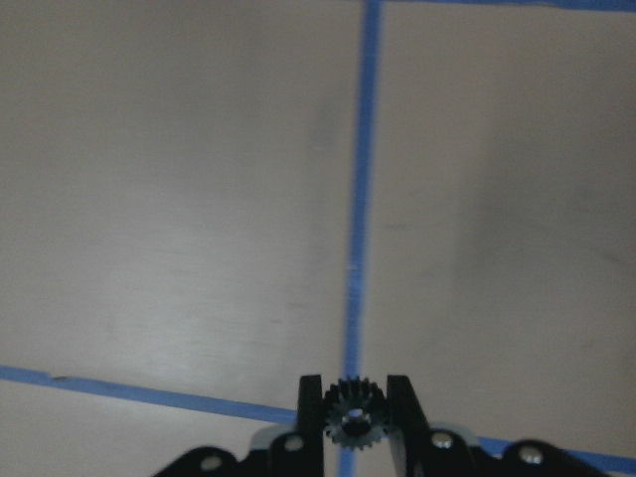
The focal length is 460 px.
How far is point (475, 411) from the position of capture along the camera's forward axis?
262mm

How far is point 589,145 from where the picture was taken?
0.756ft

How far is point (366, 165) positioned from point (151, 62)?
13.1cm

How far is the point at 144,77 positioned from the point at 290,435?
217mm

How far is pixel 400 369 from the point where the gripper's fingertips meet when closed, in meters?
0.111

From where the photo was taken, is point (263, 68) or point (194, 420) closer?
point (263, 68)

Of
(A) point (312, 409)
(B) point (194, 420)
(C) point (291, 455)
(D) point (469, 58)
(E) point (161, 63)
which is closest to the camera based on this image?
(C) point (291, 455)

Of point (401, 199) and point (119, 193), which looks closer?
point (401, 199)

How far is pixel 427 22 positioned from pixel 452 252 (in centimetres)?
11.9

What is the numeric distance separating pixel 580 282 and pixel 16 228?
0.327 meters

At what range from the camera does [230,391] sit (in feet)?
0.922

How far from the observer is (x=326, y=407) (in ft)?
0.505

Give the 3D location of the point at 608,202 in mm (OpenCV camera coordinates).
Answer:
(147, -19, 234)

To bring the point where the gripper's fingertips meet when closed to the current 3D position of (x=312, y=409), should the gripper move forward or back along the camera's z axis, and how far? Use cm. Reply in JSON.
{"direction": "back", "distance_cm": 2.7}

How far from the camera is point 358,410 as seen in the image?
0.497 ft

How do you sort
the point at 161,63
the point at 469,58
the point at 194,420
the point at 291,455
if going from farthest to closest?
1. the point at 194,420
2. the point at 161,63
3. the point at 469,58
4. the point at 291,455

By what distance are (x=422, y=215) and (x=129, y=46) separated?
185 millimetres

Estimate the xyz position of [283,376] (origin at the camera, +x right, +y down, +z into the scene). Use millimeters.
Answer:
(-21, 81, 275)

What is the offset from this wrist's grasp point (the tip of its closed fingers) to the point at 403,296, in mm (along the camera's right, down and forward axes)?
(35, -26, 96)

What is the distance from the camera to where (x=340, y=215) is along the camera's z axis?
254mm

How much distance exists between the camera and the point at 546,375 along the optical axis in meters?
0.253

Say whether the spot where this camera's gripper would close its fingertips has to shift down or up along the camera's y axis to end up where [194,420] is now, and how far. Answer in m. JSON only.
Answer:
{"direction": "down", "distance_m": 0.055}

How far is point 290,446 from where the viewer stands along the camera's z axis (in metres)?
0.112

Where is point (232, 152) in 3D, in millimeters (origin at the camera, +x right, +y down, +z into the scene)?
(-48, -49, 256)

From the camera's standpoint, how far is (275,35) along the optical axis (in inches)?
9.52

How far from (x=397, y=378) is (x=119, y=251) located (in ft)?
0.636
